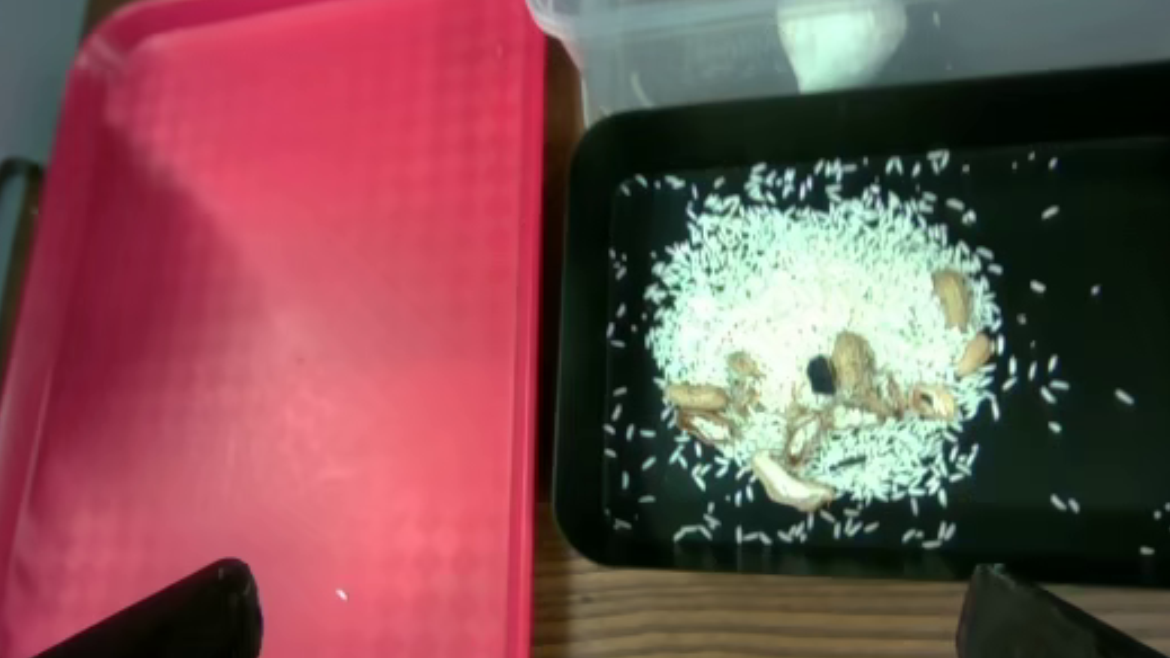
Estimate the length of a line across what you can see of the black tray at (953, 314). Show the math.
True size: about 19.1 cm
Edge pixels: (943, 577), (962, 82)
Size in pixels = sqrt((962 - 943)^2 + (577 - 82)^2) = 495 px
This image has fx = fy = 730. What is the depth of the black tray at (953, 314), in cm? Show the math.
Depth = focal length * true size / size in pixels = 730 * 19.1 / 495 = 28.2 cm
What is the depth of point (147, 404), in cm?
37.7
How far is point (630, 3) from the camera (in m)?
0.366
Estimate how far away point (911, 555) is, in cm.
27.7
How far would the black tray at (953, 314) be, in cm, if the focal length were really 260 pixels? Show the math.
Depth = focal length * true size / size in pixels = 260 * 19.1 / 495 = 10.0 cm
